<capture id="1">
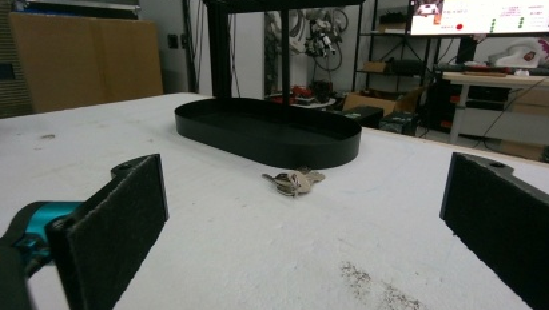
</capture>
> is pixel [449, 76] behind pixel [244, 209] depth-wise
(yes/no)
Yes.
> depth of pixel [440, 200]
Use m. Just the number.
0.26
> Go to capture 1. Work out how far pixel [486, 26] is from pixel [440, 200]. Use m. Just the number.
1.59
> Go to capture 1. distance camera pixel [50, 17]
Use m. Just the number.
1.51
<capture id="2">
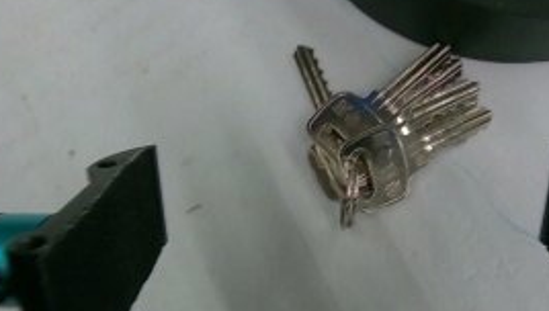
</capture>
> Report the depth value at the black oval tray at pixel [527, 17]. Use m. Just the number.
0.11
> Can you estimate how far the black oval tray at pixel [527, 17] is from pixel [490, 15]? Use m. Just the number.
0.01
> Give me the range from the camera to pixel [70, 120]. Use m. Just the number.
0.15
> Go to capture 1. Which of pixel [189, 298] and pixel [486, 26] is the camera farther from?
pixel [486, 26]
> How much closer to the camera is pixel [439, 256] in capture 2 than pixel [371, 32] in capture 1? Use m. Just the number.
2.86
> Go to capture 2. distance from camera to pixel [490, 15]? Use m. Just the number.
0.11
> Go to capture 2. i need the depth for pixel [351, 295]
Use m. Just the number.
0.13
